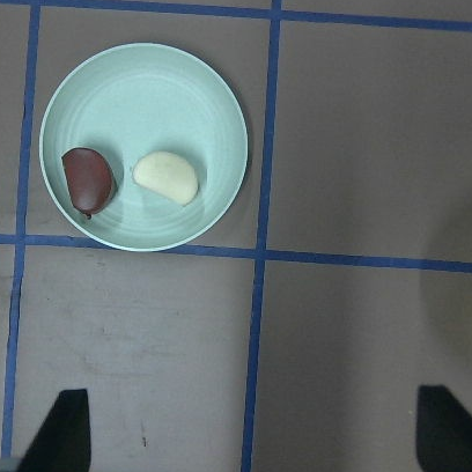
Prompt: From the camera's view, which way would the dark reddish-brown bun located at (90, 182) have to be slid to move it away from the gripper, left or right?
A. left B. right
Response: A

Prompt: Should an alarm that triggers when the dark reddish-brown bun located at (90, 182) is left of the gripper in the camera view stay silent?
A. yes B. no
Response: B

